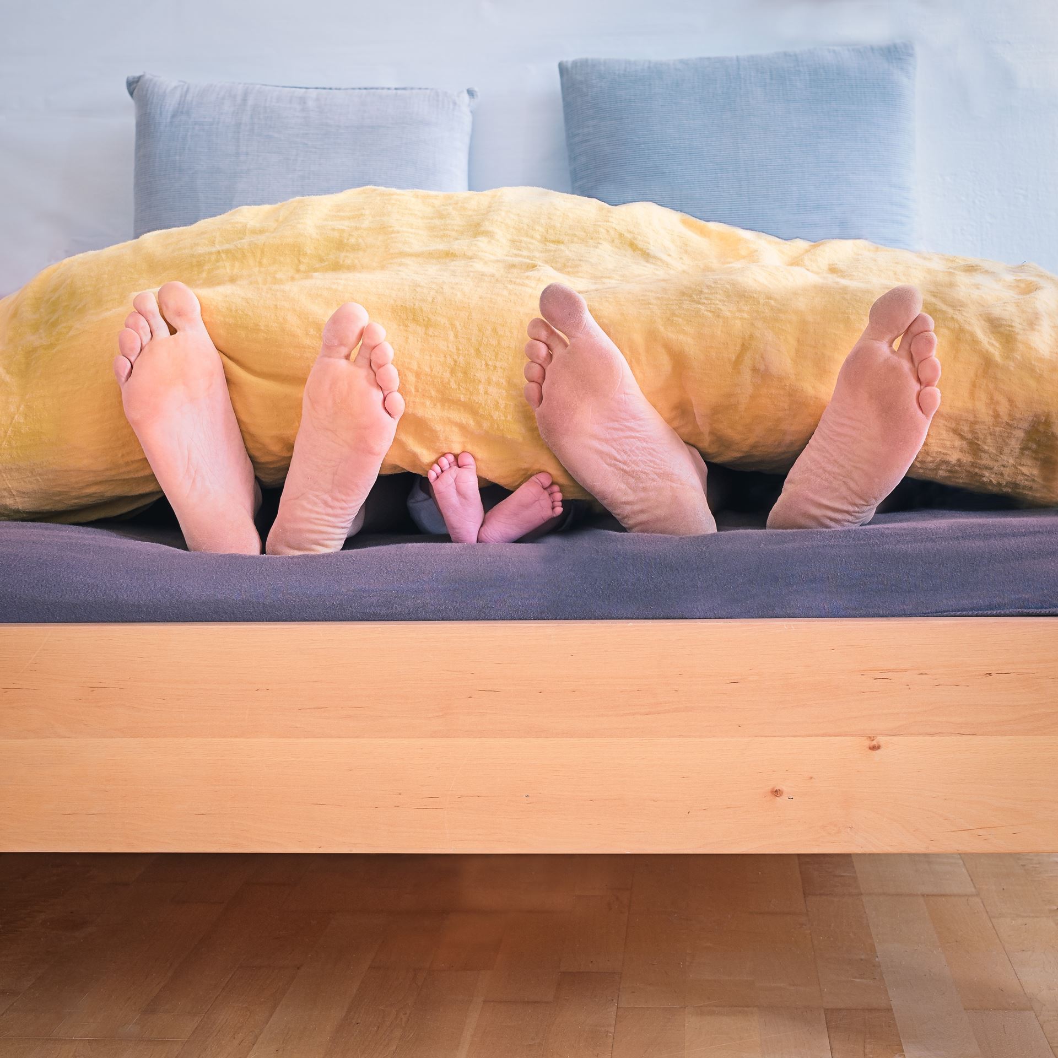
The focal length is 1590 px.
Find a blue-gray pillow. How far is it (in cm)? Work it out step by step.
Pixel: (752, 139)
Endpoints: (568, 123), (911, 151)
Size in pixels = sqrt((911 - 568)^2 + (151 - 123)^2) = 344 px
Physical size ≈ 57.0 cm
Depth = focal length * physical size / size in pixels = 1590 * 57.0 / 344 = 263.5 cm
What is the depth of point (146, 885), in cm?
192.0
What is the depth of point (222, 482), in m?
1.689
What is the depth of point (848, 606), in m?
1.519
